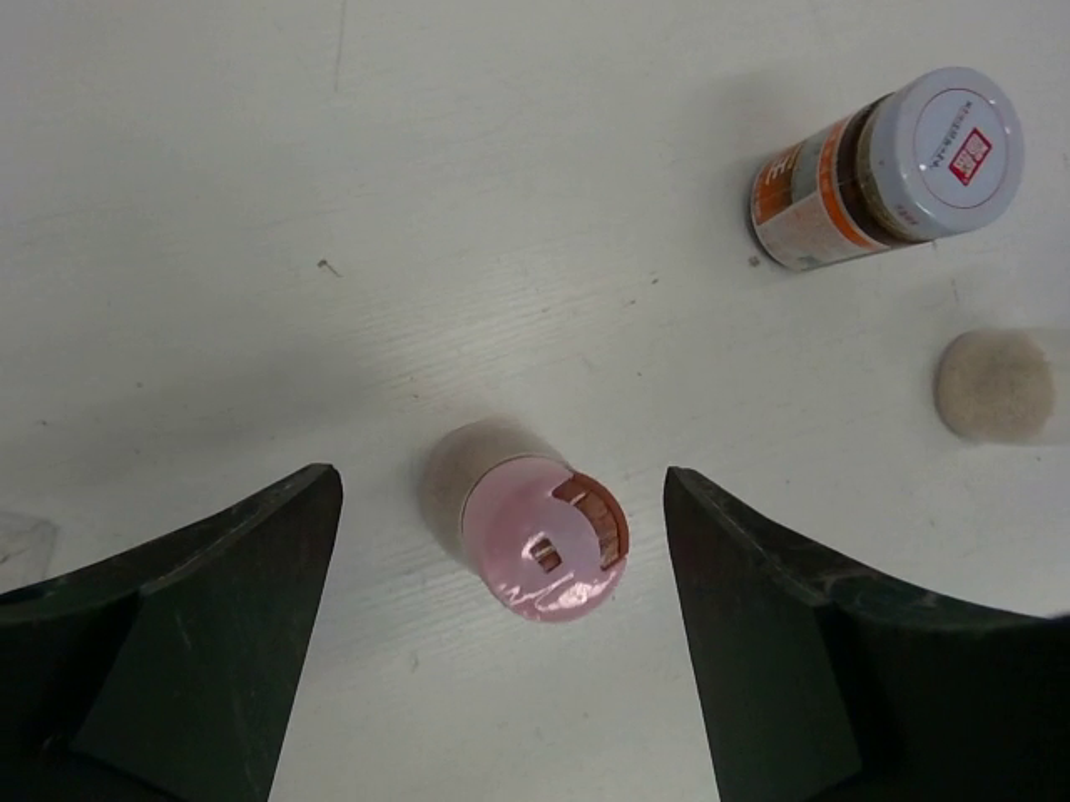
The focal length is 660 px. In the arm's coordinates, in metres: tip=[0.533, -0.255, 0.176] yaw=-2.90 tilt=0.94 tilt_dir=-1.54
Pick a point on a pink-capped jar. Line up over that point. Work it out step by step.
Pink-capped jar: at (529, 522)
Where the gripper would land: (422, 453)
Offset right in the image ≈ 0.018 m
Offset up in the image ≈ -0.017 m
Image right, in the arm's axes = (cos(yaw), sin(yaw)) = (cos(-2.90), sin(-2.90)) = (-0.971, -0.239)
Image up, in the arm's axes = (-sin(yaw), cos(yaw)) = (0.239, -0.971)
Move = offset right * image right + offset up * image up = 0.018 * (-0.971, -0.239) + (-0.017) * (0.239, -0.971) = (-0.022, 0.012) m
Target = tip + move = (0.533, -0.255) + (-0.022, 0.012) = (0.511, -0.243) m
Length of the move = sqrt((-0.022)^2 + 0.012^2) = 0.025 m
Lined up to begin with (within 0.02 m)? 0.025 >= 0.02, so no
